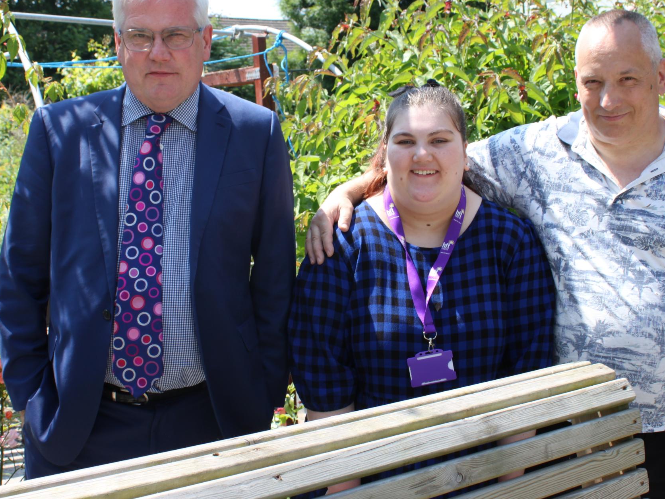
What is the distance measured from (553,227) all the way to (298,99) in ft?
5.34

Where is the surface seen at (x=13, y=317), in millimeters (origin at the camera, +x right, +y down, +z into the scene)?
(-794, 168, 1910)

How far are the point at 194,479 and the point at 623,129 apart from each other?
4.51 feet

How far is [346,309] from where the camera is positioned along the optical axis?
1.92m

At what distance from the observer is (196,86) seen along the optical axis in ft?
6.43

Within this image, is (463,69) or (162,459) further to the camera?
(463,69)

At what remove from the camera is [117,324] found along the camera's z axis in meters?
1.84

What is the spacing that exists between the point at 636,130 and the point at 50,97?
2724 mm

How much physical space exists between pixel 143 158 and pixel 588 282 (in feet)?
3.86

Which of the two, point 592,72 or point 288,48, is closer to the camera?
point 592,72

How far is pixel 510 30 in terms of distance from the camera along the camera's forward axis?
304 cm

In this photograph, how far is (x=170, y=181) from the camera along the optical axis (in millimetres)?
1901

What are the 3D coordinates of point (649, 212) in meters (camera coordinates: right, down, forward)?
(0.81, -0.10, 1.95)

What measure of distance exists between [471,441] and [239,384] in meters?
0.61

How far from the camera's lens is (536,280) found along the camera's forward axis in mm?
1985

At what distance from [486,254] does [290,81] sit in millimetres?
2069

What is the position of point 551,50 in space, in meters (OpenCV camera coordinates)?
(0.79, -0.72, 2.74)

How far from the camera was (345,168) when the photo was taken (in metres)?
3.01

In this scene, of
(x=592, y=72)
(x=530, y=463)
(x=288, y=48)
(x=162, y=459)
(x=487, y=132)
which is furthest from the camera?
(x=288, y=48)

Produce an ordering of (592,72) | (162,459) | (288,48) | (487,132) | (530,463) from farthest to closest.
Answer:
(288,48) → (487,132) → (592,72) → (530,463) → (162,459)

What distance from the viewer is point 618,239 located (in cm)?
197

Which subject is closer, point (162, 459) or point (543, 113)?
point (162, 459)

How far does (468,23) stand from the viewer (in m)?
2.94
